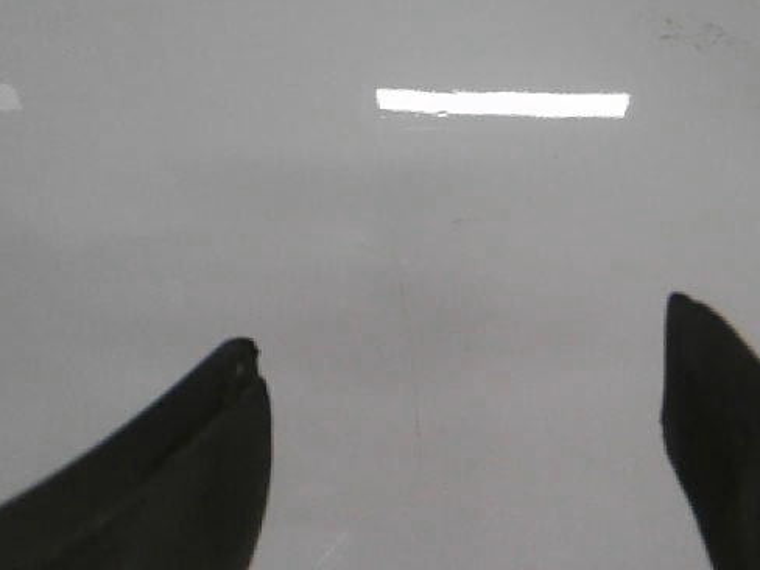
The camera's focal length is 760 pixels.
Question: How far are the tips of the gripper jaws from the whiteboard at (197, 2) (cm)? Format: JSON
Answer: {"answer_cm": 28.3}

